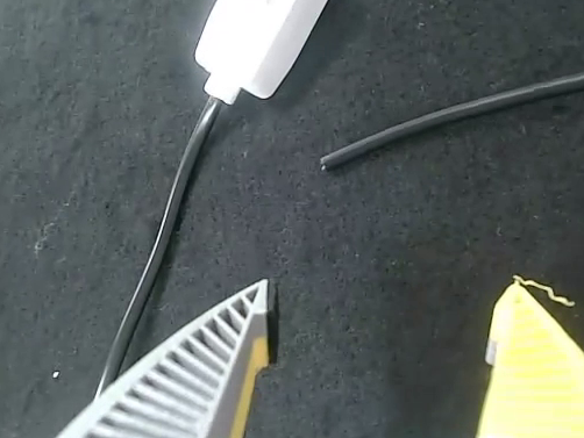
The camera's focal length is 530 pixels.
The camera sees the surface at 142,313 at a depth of 18.9 centimeters.
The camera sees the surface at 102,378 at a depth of 18.5 centimeters.
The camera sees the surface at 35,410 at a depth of 19.6 centimeters.
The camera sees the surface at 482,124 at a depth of 16.2 centimeters.
